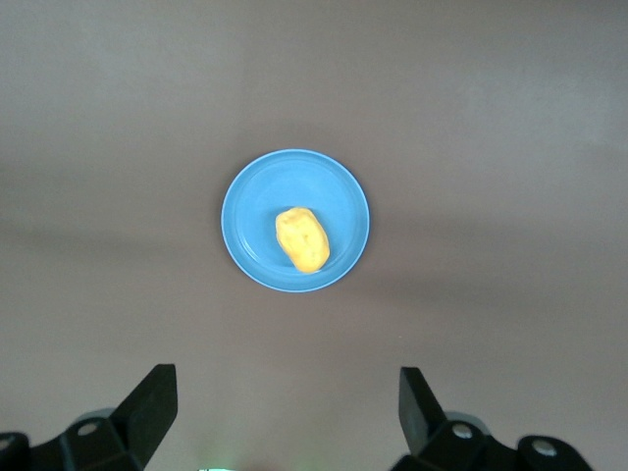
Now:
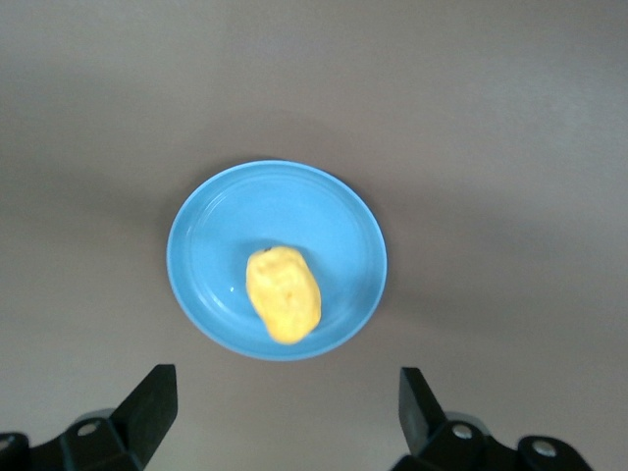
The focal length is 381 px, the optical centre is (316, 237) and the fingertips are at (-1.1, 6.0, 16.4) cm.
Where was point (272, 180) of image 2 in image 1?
[287, 164]
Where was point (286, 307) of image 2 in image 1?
[304, 244]
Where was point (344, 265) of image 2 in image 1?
[341, 217]
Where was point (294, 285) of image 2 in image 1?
[308, 228]
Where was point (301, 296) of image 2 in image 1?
[314, 236]
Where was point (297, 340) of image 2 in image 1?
[316, 268]
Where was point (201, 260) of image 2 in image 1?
[243, 225]
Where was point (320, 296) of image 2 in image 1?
[327, 239]
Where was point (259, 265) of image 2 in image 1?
[284, 219]
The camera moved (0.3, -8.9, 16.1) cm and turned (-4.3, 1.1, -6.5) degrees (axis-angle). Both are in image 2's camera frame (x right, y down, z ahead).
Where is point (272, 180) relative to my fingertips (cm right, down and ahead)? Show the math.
Same point in image 1: (287, 164)
Lens distortion: small
Corrected for the turn = (287, 164) rotated by (4.3, -1.1, 6.5) degrees = (289, 130)
Parallax in y = 130 − 180 = -50 px
Pixels from centre = 130 − 237 = -107 px
Depth = (focal length × move down − pixels from centre × move ahead) ÷ parallax = (381 × (-8.9) − (-107) × 16.1) ÷ (-50) = (-3390.9 − (-1722.7)) ÷ (-50) = -1668.2 ÷ (-50) = 33.4 cm
Right of the camera = (x − centre x) × depth ÷ focal length = (272 − 316) × 33.4 ÷ 381 = -3.9 cm
Down from the camera = (y − centre y) × depth ÷ focal length = (180 − 237) × 33.4 ÷ 381 = -5.0 cm
From the fingertips = (right, down, depth) − fingertips = (-3.9, -5.0, 33.4) − (-1.1, 6.0, 16.4) = (-2.8, -11.0, 17.0) cm
Between the fingers? no
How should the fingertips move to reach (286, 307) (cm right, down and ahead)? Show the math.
Same point in image 1: (304, 244)
Lens distortion: small
Corrected for the turn = (304, 244) rotated by (4.3, -1.1, 6.5) degrees = (298, 214)
Parallax in y = 214 − 307 = -93 px
Pixels from centre = 214 − 237 = -23 px
Depth = (focal length × move down − pixels from centre × move ahead) ÷ parallax = (381 × (-8.9) − (-23) × 16.1) ÷ (-93) = (-3390.9 − (-370.3)) ÷ (-93) = -3020.6 ÷ (-93) = 32.5 cm
Right of the camera = (x − centre x) × depth ÷ focal length = (286 − 316) × 32.5 ÷ 381 = -2.6 cm
Down from the camera = (y − centre y) × depth ÷ focal length = (307 − 237) × 32.5 ÷ 381 = 6.0 cm
From the fingertips = (right, down, depth) − fingertips = (-2.6, 6.0, 32.5) − (-1.1, 6.0, 16.4) = (-1.5, 0.0, 16.1) cm
Between the fingers? no
